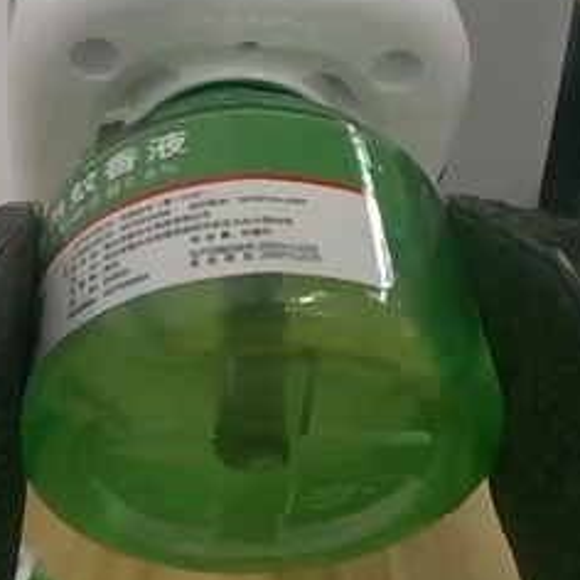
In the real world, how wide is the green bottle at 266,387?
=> 3.7 centimeters
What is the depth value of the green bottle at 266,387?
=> 7.7 centimeters
